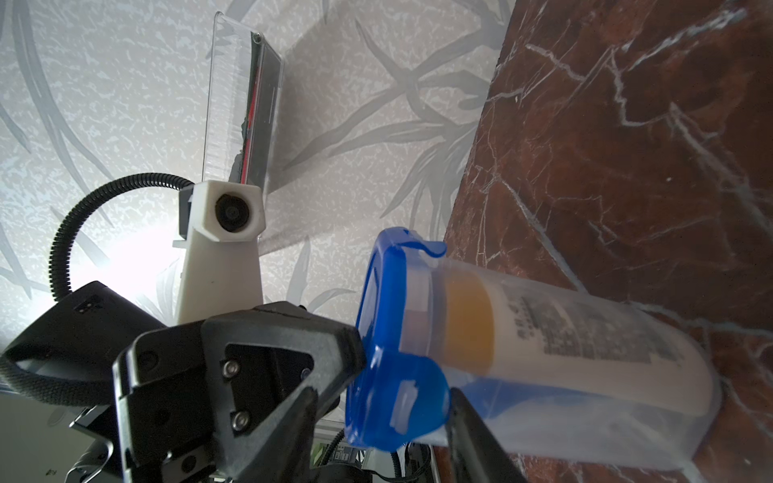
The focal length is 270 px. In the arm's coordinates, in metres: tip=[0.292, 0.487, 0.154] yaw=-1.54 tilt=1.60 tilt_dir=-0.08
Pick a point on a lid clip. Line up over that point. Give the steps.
Lid clip: pixel (414, 389)
Where the gripper would land: (391, 400)
Offset right in the image ≈ 0.006 m
Offset up in the image ≈ 0.001 m
Image right, in the arm's axes = (cos(yaw), sin(yaw)) = (cos(-1.54), sin(-1.54)) = (0.031, -1.000)
Image up, in the arm's axes = (-sin(yaw), cos(yaw)) = (1.000, 0.031)
Move = offset right · image right + offset up · image up = 0.006 · (0.031, -1.000) + 0.001 · (1.000, 0.031) = (0.001, -0.006) m
Goal = tip + move = (0.292, 0.487) + (0.001, -0.006) = (0.293, 0.481) m
Length of the move = √(0.001² + (-0.006)²) = 0.006 m
Already lined up (within 0.02 m)? 0.006 < 0.02, so yes
